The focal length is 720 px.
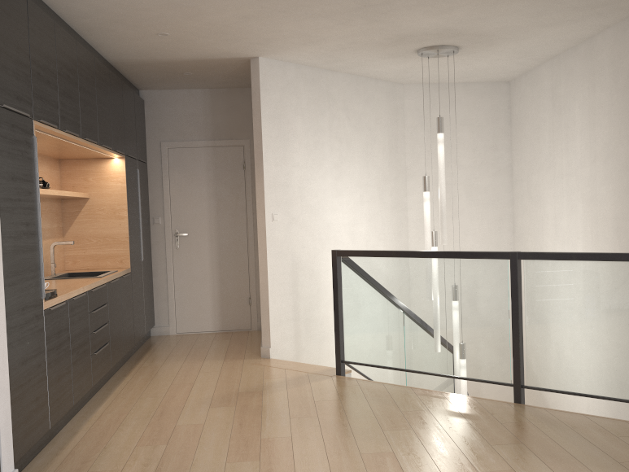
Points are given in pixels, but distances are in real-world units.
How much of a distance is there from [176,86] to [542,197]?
158 inches

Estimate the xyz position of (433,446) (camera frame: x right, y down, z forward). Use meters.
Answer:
(0.65, 1.16, 3.95)

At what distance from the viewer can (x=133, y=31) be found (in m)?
5.40

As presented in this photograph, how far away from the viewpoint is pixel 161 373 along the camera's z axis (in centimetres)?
611

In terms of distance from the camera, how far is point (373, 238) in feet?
25.2

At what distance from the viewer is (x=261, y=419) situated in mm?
4618

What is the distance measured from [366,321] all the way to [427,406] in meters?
1.00

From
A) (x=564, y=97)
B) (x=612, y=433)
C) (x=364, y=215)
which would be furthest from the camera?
(x=364, y=215)

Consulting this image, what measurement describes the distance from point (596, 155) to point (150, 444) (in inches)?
168

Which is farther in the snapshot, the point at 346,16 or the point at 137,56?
the point at 137,56

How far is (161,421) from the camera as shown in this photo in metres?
4.68

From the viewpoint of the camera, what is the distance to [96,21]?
5.10 m

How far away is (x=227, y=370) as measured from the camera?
20.0ft

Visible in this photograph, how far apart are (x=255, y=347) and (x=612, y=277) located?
3734 mm

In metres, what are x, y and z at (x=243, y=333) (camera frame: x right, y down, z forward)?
(-0.78, 1.07, 7.95)

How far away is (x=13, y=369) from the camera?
3.67 meters

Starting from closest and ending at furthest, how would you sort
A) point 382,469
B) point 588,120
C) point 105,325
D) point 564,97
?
point 382,469, point 105,325, point 588,120, point 564,97

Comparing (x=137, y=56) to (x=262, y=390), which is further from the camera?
(x=137, y=56)

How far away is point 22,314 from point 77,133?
1.70m

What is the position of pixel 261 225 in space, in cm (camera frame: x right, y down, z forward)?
(-48, -10, 651)

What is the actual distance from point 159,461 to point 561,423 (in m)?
2.34

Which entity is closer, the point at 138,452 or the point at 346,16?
the point at 138,452

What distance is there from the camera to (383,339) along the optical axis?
546cm
